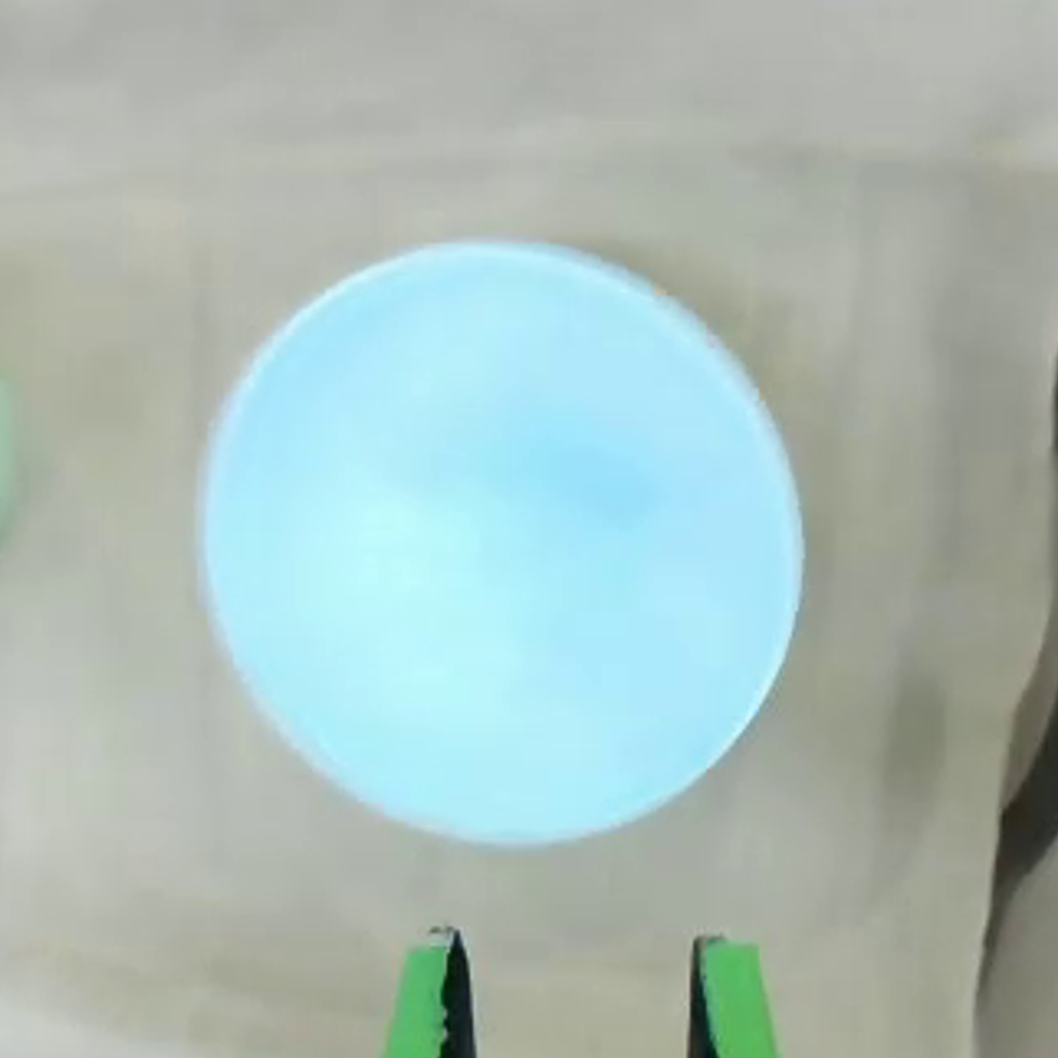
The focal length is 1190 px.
Q: How wide do my fingers need to spread to hold the blue bowl?
A: 11.5 cm
Q: From the camera, how far is the tan mat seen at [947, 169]?
A: 22.0 cm
